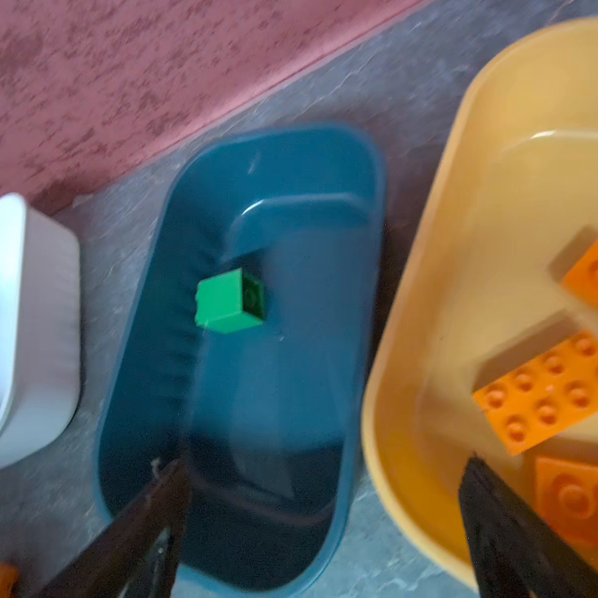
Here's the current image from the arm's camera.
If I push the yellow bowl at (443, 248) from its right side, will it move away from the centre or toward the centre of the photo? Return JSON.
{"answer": "toward the centre"}

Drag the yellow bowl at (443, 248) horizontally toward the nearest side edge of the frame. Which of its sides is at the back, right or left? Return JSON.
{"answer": "left"}

